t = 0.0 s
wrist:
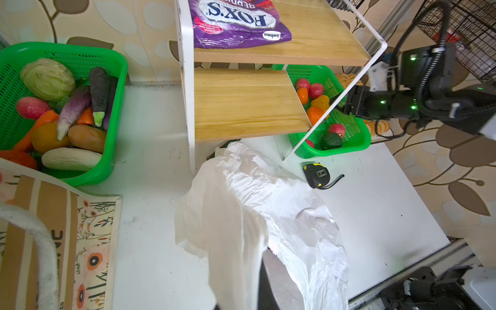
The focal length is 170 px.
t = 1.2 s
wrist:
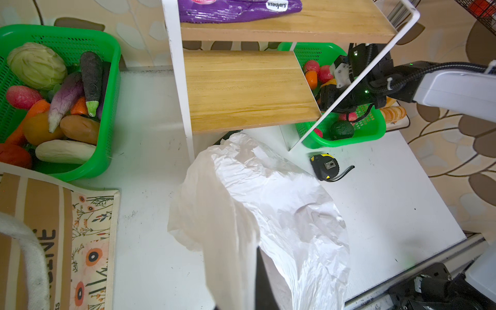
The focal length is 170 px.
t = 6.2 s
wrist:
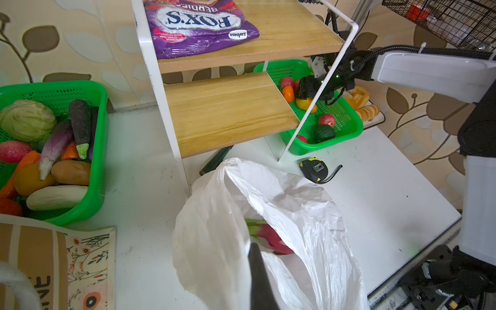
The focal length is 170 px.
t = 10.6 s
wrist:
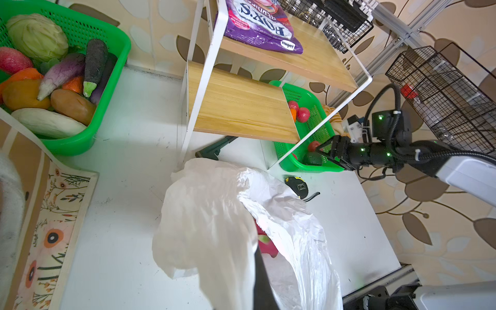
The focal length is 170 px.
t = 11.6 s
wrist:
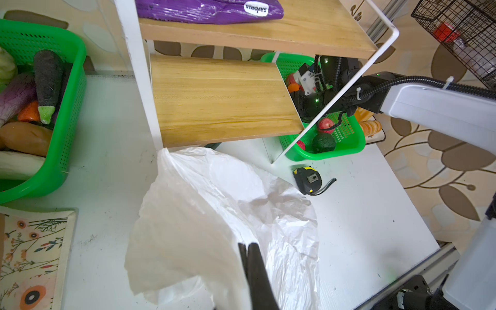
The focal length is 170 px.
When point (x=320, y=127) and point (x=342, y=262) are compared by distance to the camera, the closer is point (x=342, y=262).
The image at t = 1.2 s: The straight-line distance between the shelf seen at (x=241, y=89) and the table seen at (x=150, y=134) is 27.8cm.
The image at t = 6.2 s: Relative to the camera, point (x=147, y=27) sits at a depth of 17.2cm.
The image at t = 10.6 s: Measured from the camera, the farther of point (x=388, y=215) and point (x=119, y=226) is point (x=388, y=215).
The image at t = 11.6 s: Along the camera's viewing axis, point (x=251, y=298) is 6.1cm out.
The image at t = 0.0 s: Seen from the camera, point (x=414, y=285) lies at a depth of 42.7cm.
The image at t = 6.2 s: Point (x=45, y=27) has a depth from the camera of 38.5cm.
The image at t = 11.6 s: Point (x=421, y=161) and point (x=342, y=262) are 47.9cm apart.
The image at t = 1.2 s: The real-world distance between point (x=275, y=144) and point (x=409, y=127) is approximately 57.9cm.
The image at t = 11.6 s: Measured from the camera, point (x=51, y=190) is 33.2cm away.
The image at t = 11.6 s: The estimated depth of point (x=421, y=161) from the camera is 61.6cm.
